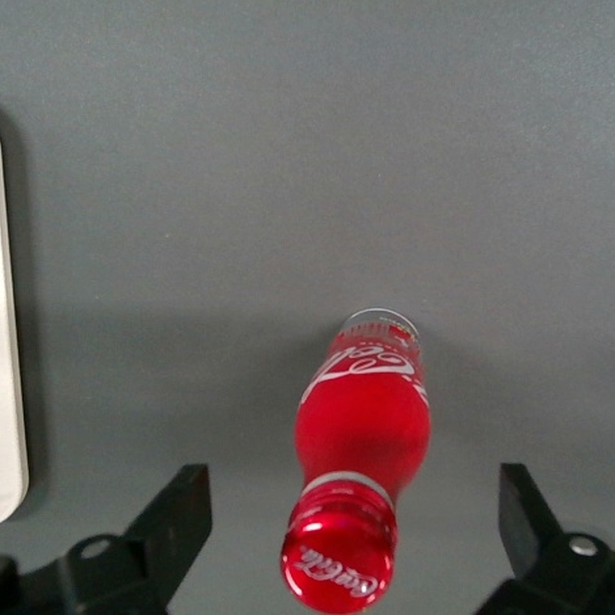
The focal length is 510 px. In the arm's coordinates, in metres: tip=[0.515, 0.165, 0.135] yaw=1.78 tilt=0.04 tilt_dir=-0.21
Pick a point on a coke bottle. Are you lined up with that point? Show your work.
Coke bottle: at (357, 492)
Where the gripper would land: (349, 474)
Offset right in the image ≈ 0.004 m
Offset up in the image ≈ 0.008 m, ignoring height (the point only appears below the landing spot because of the viewpoint)
Image right, in the arm's axes = (cos(yaw), sin(yaw)) = (cos(1.78), sin(1.78)) = (-0.208, 0.978)
Image up, in the arm's axes = (-sin(yaw), cos(yaw)) = (-0.978, -0.208)
Move = offset right × image right + offset up × image up = 0.004 × (-0.208, 0.978) + 0.008 × (-0.978, -0.208) = (-0.009, 0.002) m
New position = tip + move = (0.515, 0.165) + (-0.009, 0.002) = (0.506, 0.167) m
Length of the move = √((-0.009)² + 0.002²) = 0.009 m
Lined up (within 0.02 m)? 0.009 < 0.02, so yes
